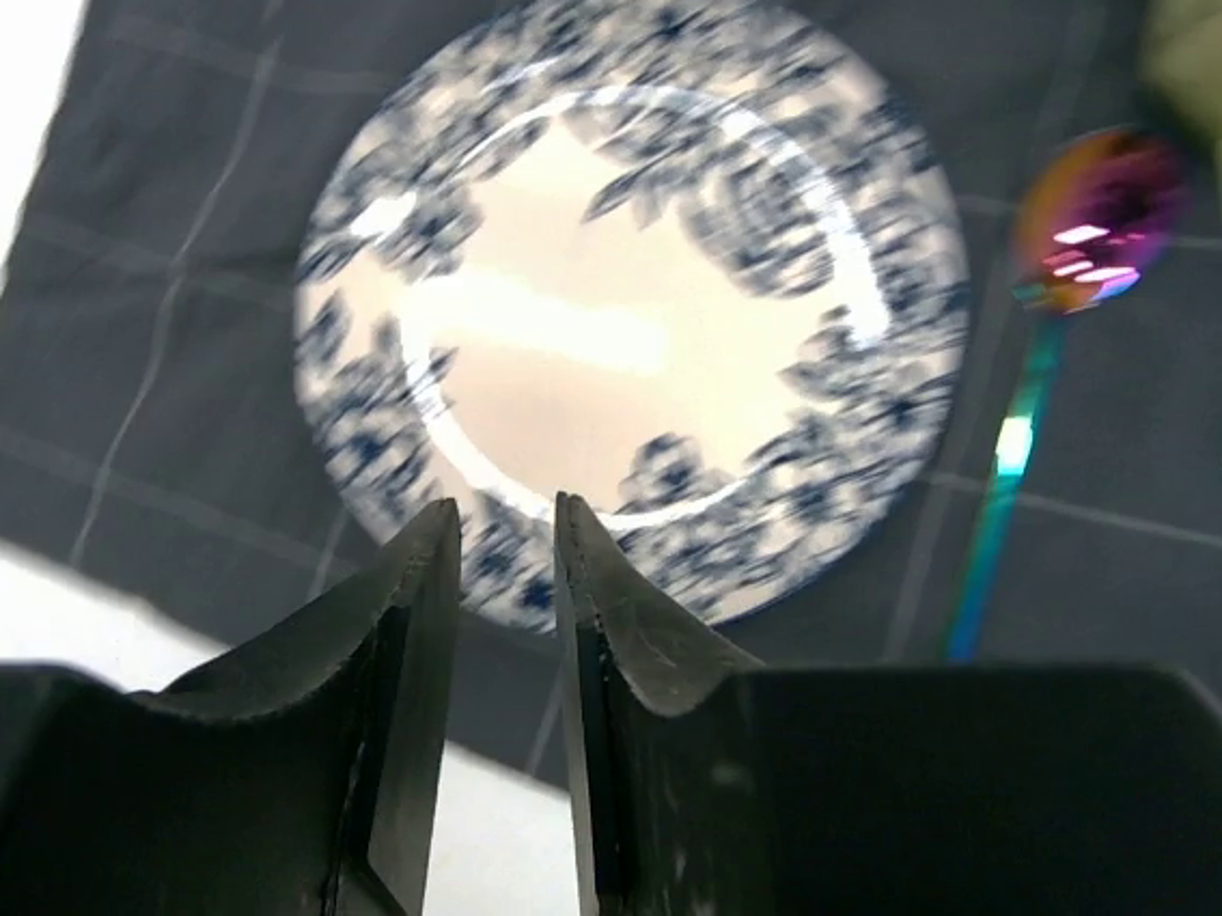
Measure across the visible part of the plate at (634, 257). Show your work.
Physical size: about 21.8 cm
Edges: (297, 321), (964, 287)
Size in pixels = sqrt((964 - 297)^2 + (321 - 287)^2) = 668 px
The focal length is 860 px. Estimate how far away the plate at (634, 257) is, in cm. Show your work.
Depth = focal length * physical size / size in pixels = 860 * 21.8 / 668 = 28.1 cm
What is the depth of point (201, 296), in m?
0.329
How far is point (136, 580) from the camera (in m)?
0.330
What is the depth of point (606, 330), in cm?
29.2
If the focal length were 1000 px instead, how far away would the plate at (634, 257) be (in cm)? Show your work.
Depth = focal length * physical size / size in pixels = 1000 * 21.8 / 668 = 32.6 cm
